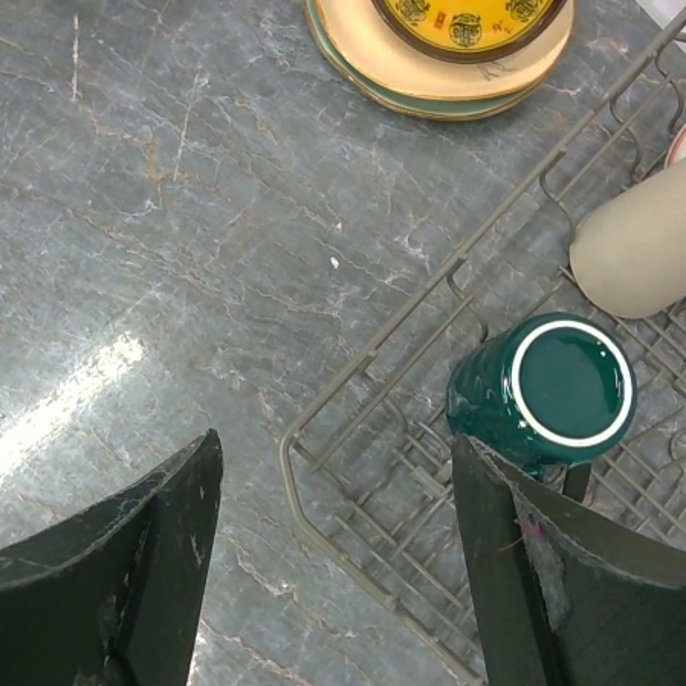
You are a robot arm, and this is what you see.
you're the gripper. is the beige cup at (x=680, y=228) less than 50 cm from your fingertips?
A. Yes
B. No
A.
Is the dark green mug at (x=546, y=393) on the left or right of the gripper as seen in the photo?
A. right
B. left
A.
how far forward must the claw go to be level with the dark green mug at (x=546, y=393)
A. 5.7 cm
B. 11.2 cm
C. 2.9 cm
B.
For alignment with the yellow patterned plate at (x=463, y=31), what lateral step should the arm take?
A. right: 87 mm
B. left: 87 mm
A.
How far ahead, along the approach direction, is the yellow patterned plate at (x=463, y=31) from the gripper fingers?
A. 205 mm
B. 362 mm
B.
